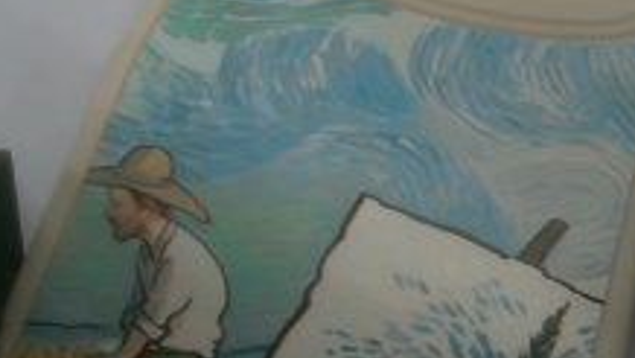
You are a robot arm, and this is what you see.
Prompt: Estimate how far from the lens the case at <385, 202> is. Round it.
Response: 4 inches.

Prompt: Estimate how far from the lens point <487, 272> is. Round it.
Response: 4 inches.

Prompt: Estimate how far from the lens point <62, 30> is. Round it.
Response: 4 inches.

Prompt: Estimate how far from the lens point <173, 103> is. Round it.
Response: 4 inches.

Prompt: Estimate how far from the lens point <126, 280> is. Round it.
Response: 4 inches.

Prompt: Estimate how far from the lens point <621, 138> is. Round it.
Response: 4 inches.

